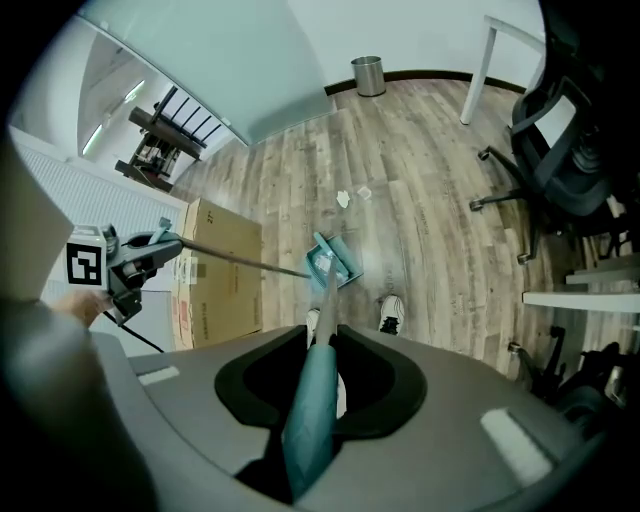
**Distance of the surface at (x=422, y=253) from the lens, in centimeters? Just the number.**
63.2

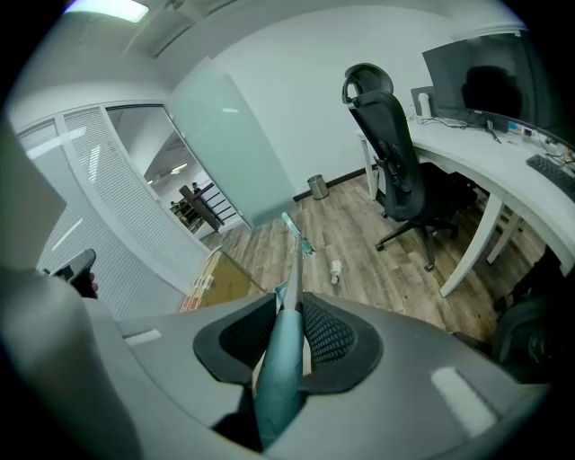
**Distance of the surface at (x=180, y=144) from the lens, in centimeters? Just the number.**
383.8

